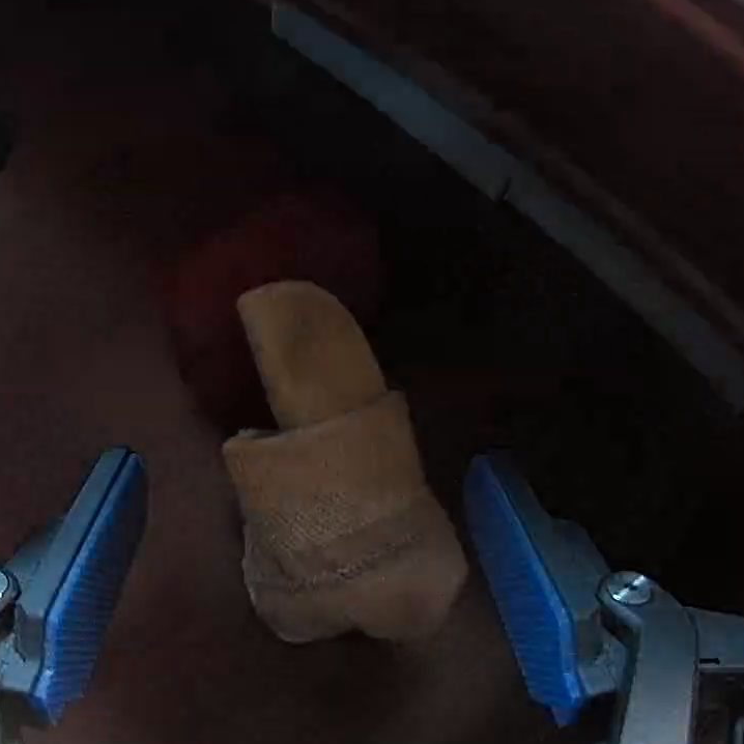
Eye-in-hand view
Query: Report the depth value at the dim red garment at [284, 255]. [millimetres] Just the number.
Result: 174
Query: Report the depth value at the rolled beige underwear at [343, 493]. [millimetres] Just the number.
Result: 132
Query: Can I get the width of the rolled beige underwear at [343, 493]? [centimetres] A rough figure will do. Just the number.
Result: 4
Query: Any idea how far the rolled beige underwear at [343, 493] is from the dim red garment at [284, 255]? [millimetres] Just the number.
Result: 70
